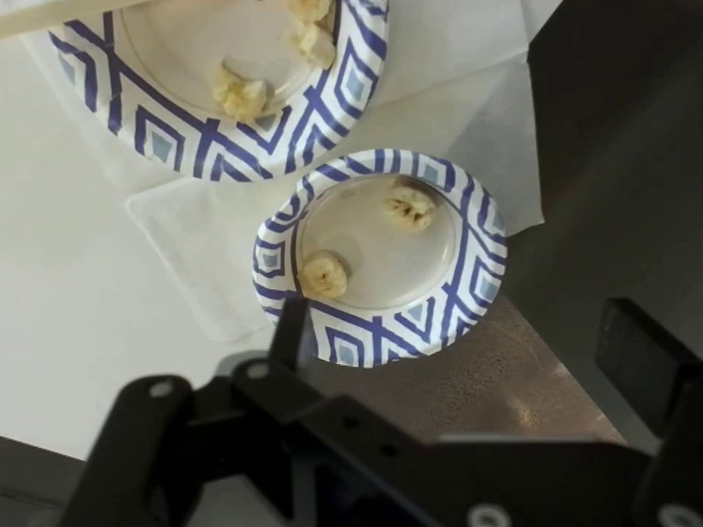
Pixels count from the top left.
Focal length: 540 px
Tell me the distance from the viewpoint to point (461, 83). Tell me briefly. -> Close to 29.9 cm.
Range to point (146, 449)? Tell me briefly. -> About 9.0 cm.
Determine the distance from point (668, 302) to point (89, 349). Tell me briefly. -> 52.0 cm
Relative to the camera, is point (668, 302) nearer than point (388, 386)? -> Yes.
